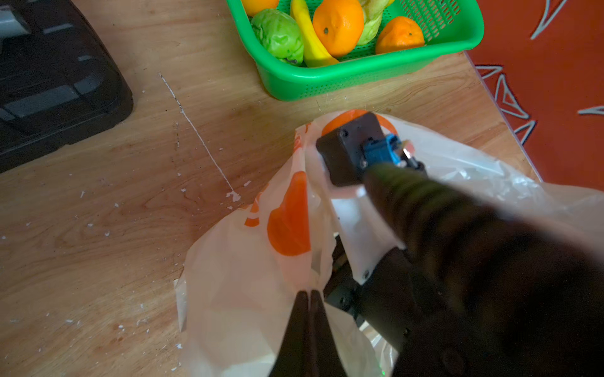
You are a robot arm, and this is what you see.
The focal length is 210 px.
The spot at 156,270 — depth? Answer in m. 0.22 metres from the camera.
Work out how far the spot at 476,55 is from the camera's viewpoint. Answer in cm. Its depth is about 51 centimetres.
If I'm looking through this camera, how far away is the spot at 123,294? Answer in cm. That's 21 centimetres.
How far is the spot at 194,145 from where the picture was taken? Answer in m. Around 0.26 metres.
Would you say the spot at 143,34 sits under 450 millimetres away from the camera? yes
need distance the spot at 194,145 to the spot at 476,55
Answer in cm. 65 centimetres or so.
